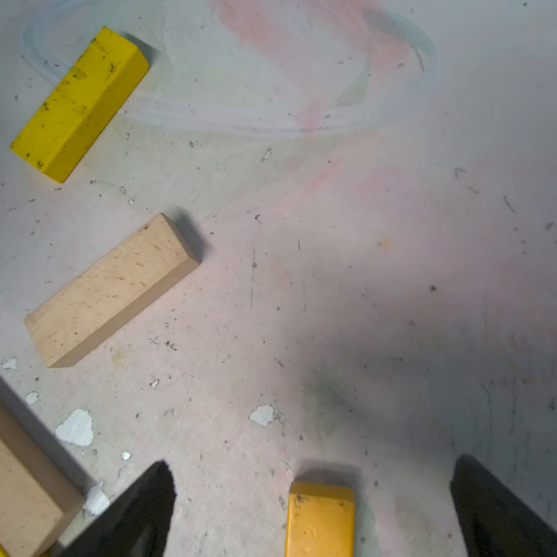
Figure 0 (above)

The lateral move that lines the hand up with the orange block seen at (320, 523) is seven millimetres right.
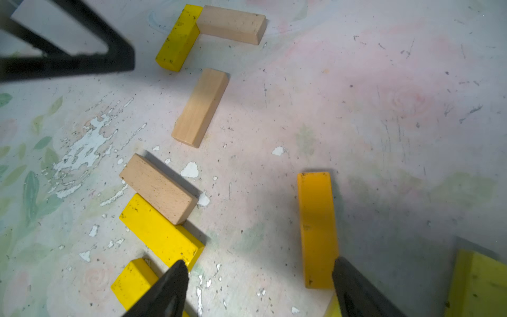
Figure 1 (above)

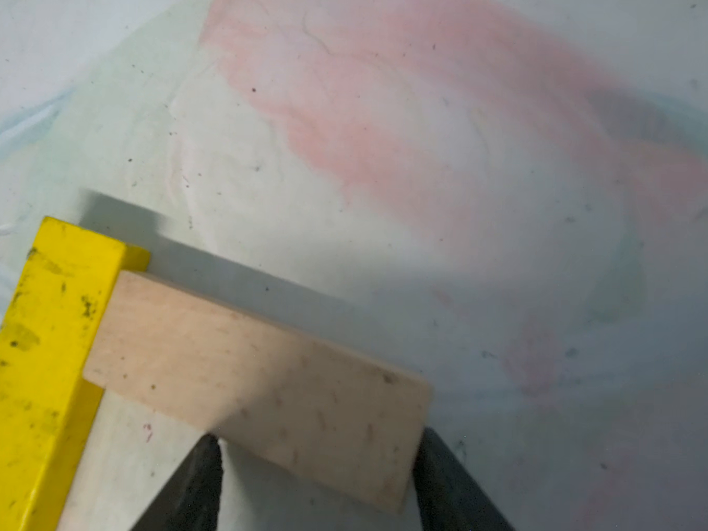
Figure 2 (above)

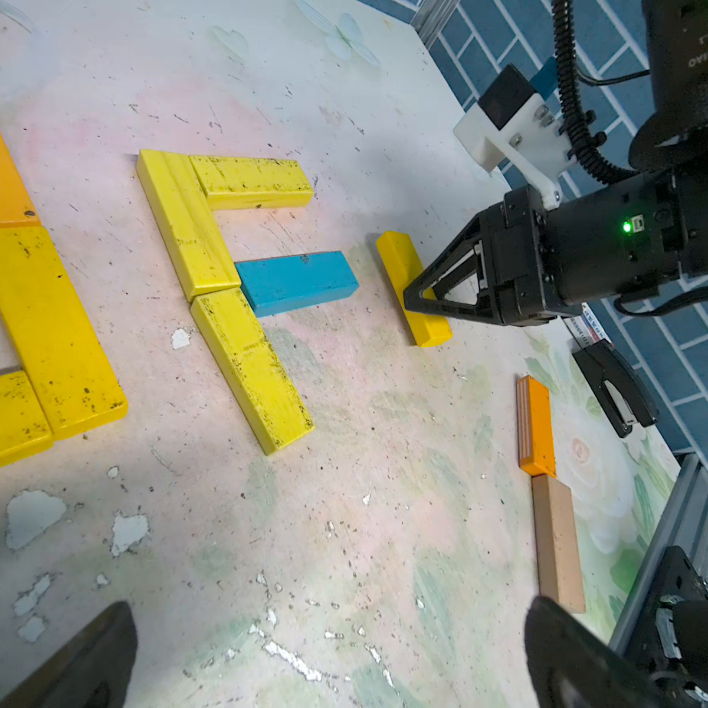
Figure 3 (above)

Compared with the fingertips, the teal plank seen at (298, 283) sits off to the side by twenty millimetres left.
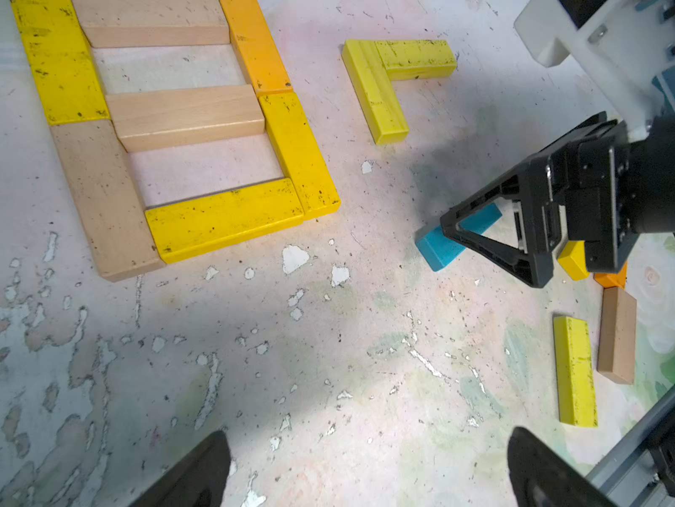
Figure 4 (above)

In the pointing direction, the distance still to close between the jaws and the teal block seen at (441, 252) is one hundred forty-two millimetres.
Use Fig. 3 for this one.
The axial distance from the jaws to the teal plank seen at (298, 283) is one hundred ninety-two millimetres.
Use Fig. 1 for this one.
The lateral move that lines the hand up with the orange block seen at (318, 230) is fifty-four millimetres right.
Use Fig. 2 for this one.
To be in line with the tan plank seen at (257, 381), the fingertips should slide thirteen millimetres left.
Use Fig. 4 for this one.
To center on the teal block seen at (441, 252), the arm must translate right.
